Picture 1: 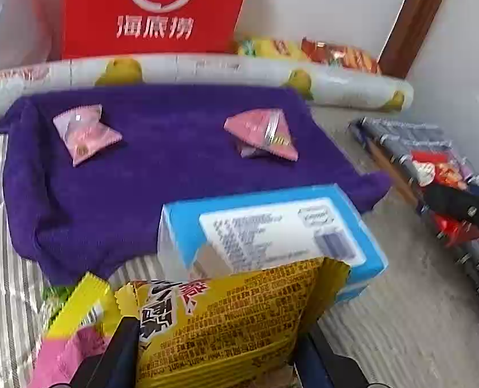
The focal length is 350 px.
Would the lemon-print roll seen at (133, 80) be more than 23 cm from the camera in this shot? Yes.
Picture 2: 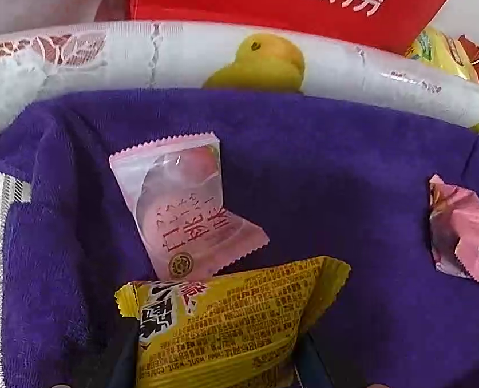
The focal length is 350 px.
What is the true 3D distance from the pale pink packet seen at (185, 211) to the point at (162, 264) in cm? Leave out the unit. 2.5
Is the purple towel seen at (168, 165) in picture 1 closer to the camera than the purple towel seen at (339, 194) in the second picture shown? No.
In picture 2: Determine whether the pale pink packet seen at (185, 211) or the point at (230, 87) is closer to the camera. pale pink packet seen at (185, 211)
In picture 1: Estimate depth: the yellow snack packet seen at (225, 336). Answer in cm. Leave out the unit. 9.2
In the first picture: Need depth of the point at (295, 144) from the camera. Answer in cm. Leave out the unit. 43.3
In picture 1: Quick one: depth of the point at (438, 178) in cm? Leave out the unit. 20.7
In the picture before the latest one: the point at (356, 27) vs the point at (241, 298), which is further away point at (356, 27)
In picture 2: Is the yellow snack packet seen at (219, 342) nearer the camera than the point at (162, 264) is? Yes.
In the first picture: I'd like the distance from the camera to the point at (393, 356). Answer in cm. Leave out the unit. 26.3
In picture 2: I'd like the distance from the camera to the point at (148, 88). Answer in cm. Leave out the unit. 16.5
